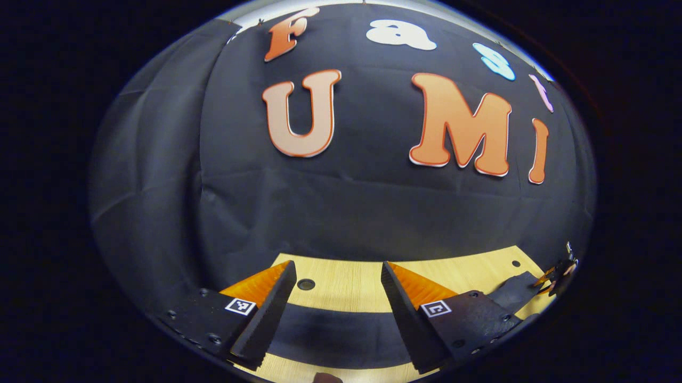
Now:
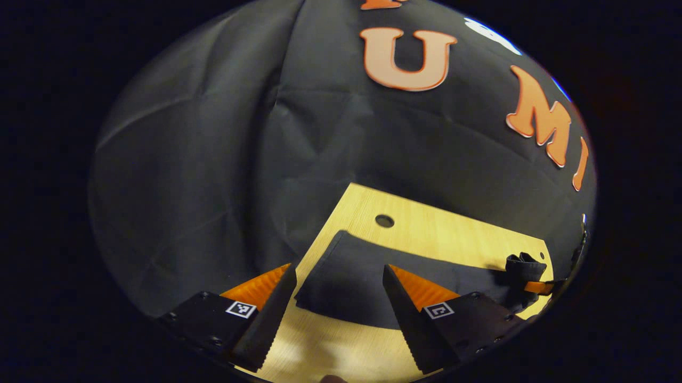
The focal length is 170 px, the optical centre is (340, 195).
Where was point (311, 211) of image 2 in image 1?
hidden
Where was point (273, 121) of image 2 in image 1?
[204, 206]
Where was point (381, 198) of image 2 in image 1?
[306, 264]
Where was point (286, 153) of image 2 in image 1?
[220, 232]
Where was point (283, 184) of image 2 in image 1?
[227, 257]
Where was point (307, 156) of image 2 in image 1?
[236, 233]
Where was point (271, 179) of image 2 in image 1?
[215, 253]
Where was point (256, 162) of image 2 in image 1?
[198, 241]
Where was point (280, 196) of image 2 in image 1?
[227, 266]
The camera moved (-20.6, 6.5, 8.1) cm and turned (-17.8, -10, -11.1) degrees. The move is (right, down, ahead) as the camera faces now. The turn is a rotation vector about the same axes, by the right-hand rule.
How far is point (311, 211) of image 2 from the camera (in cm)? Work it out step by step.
In image 1: hidden, so can't triangulate
Depth ≈ 76.5 cm
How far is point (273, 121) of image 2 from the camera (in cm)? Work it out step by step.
In image 1: (204, 206)
Lens distortion: too large to triangulate
Depth ≈ 51.4 cm
